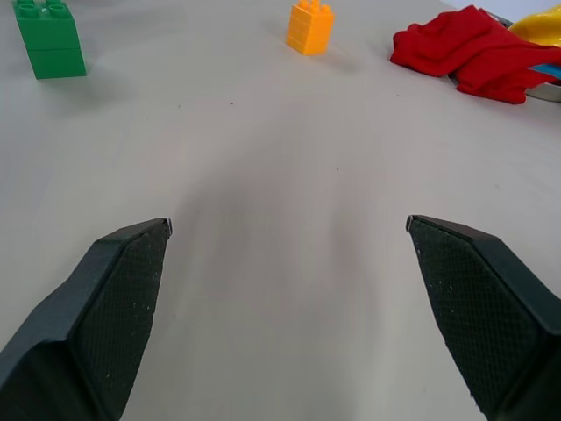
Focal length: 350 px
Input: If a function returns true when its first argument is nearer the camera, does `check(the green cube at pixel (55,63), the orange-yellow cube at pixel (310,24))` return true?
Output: Yes.
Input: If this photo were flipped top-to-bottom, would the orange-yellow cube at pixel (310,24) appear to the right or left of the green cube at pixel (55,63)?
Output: Right.
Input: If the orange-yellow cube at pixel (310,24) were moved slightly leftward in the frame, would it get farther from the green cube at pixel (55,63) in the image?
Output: No.
